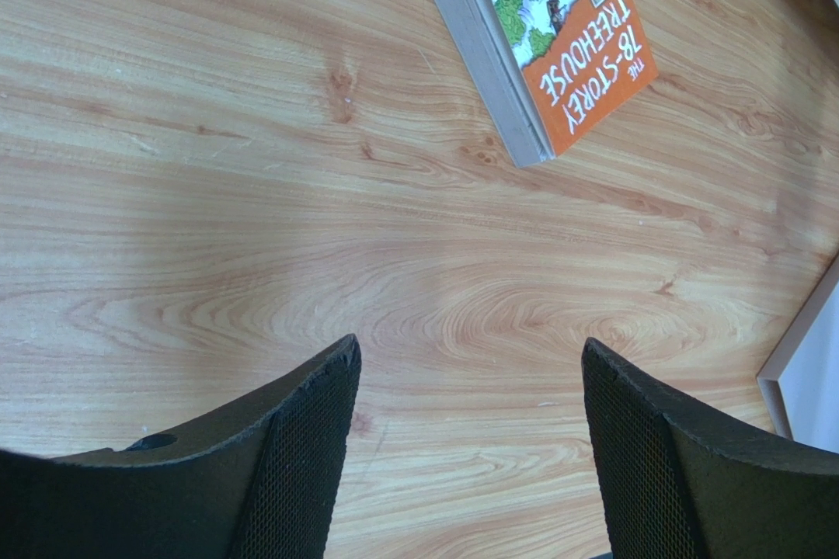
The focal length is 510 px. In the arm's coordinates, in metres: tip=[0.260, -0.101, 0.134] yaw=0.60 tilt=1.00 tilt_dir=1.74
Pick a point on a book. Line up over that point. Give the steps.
Book: pixel (556, 53)
Spot straight below the gripper: (335, 319)
Error right in the picture ~ 0.114 m
Error up in the picture ~ 0.151 m
Picture right, in the arm's axes = (cos(yaw), sin(yaw)) = (cos(0.60), sin(0.60)) = (0.825, 0.565)
Picture up, in the arm's axes = (-sin(yaw), cos(yaw)) = (-0.565, 0.825)
Move = error right * picture right + error up * picture up = 0.114 * (0.825, 0.565) + 0.151 * (-0.565, 0.825) = (0.009, 0.189) m
Goal = tip + move = (0.260, -0.101) + (0.009, 0.189) = (0.269, 0.088) m
Distance to move = sqrt(0.009**2 + 0.189**2) = 0.189 m
Lined up before moving (within 0.02 m)? 0.189 >= 0.02, so no
